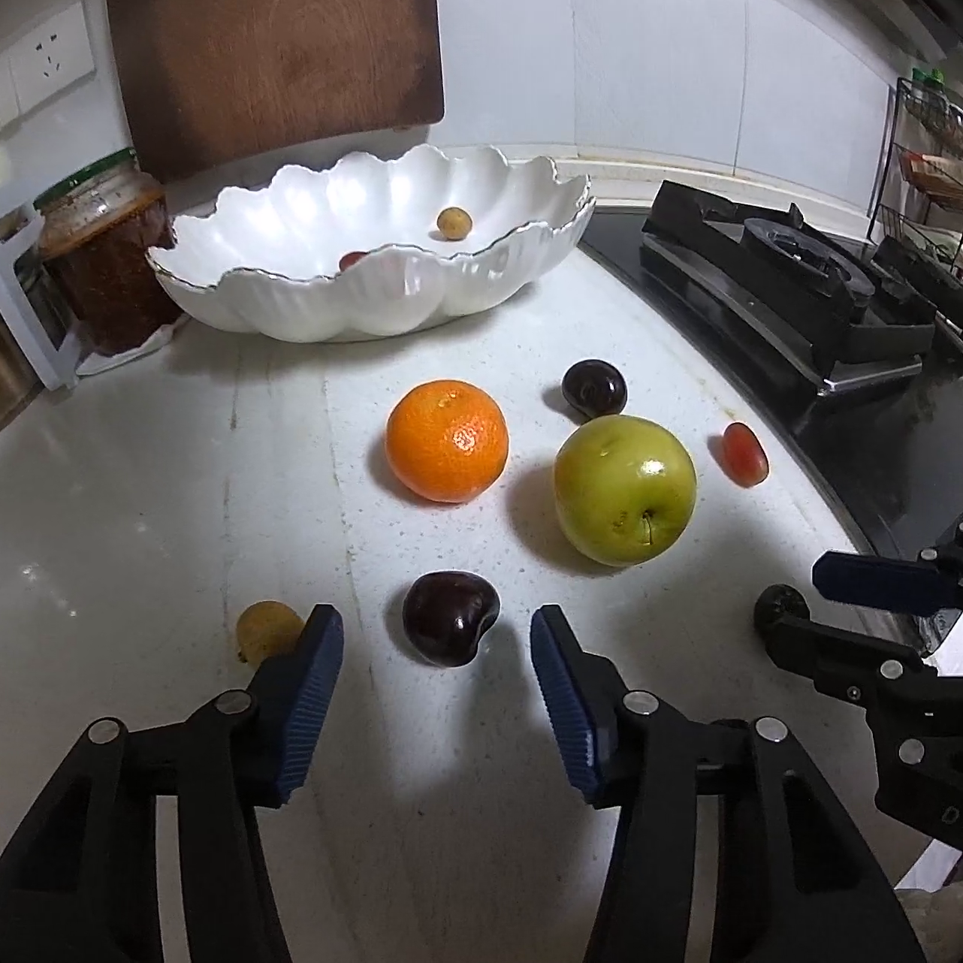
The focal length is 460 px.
Measured across, the dark cherry comes to 25 mm.
The range from the camera to the dark cherry is 125 mm.
